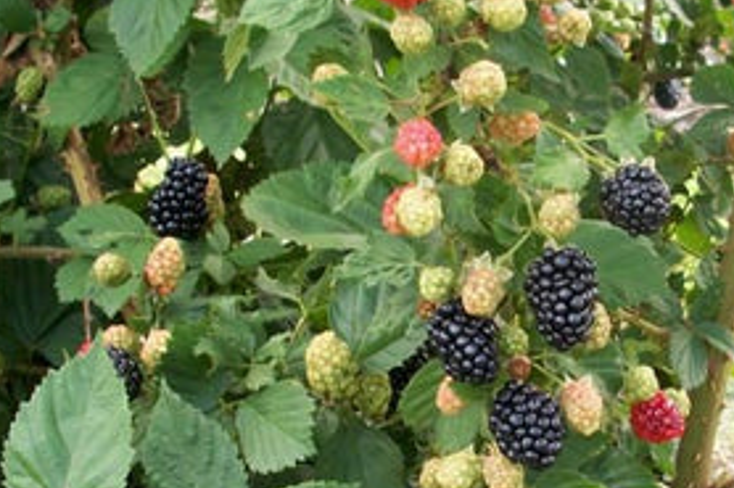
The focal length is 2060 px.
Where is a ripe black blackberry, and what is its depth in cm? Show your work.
Location: (561, 294)
Edge pixels: (558, 249), (563, 349)
Apparent size = sqrt((563 - 558)^2 + (349 - 249)^2) = 100 px
Actual size ≈ 2.6 cm
Distance from the camera = focal length * actual size / apparent size = 2060 * 2.6 / 100 = 53.6 cm
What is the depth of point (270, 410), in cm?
57.4
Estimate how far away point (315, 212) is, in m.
0.616
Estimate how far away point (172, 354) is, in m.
0.590
